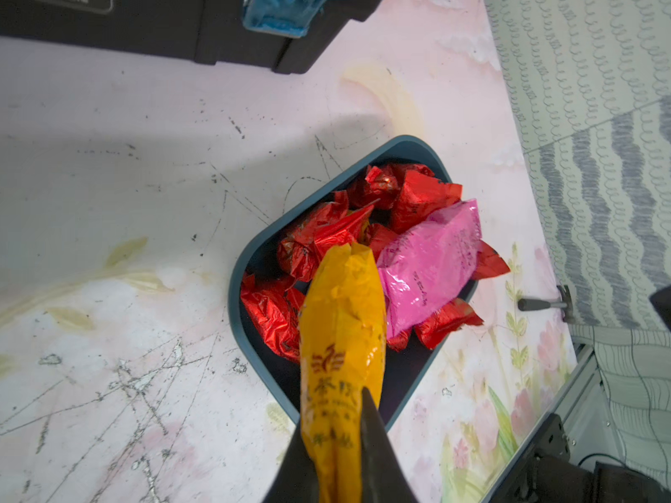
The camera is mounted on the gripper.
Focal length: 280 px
Relative to the camera, the spot at 664,29 sits at a depth of 40.3 cm.
The range from the camera to the spot at 99,205 is 19.1 cm.
Between the spot at 456,435 and the spot at 313,184, the one that lies farther from the camera is the spot at 456,435.
From the spot at 664,29 to the spot at 453,79 it is 31.0 cm.
The spot at 389,446 appears at a camera distance of 7.0 cm.
